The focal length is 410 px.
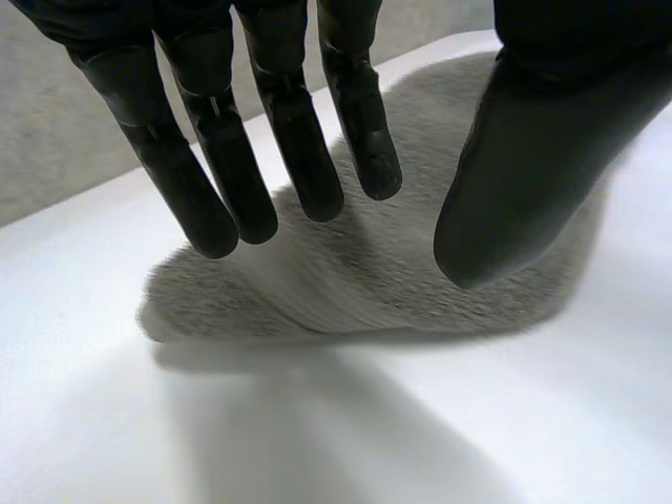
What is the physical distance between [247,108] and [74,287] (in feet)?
1.49

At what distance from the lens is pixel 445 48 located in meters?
0.80

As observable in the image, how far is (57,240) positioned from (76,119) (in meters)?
0.21

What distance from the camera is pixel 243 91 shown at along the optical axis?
72.3cm

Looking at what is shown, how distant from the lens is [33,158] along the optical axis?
1.918 feet

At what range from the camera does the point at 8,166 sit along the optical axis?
1.879ft

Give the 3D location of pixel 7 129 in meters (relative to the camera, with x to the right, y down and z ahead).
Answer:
(-0.450, -0.172, 0.559)

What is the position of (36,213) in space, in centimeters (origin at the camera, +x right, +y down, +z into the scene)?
(-44.3, -6.2, 60.2)

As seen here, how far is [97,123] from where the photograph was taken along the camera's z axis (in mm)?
615

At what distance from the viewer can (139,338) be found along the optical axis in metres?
0.32

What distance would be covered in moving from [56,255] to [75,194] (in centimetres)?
19.9

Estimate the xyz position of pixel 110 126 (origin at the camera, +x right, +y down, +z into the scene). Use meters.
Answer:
(-0.346, -0.198, 0.626)

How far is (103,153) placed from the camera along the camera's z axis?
0.63 meters

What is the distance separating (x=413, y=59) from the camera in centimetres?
80.6

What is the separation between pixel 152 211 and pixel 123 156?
0.21 meters

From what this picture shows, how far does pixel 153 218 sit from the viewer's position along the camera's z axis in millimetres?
486
